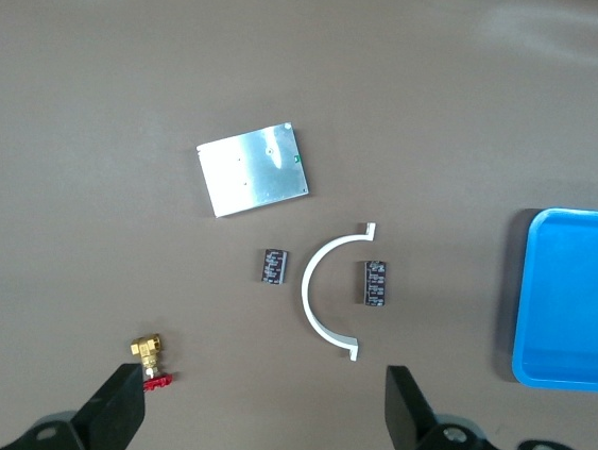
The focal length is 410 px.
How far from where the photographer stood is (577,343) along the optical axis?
0.627m

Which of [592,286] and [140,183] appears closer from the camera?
[140,183]

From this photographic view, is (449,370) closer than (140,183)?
No

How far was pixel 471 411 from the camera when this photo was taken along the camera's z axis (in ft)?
2.063

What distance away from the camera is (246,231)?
59.7cm

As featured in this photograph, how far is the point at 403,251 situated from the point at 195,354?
342 millimetres

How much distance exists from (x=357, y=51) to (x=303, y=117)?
12.1 centimetres

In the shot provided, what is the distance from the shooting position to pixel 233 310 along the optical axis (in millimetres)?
602

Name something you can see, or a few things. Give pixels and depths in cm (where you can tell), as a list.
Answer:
- white plastic half-ring (307,284)
- shiny square metal plate (253,169): 55.3 cm

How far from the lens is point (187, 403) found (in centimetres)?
60.6

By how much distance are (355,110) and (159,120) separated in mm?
279

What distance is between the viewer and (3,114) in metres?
0.570

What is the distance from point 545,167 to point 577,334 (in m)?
0.258

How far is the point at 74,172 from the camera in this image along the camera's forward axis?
1.902 ft

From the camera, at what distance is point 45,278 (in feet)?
1.921

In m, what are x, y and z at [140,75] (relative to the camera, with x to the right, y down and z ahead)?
(-0.223, -0.211, 0.577)

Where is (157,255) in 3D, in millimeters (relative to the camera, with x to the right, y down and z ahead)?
(-205, 45, 593)
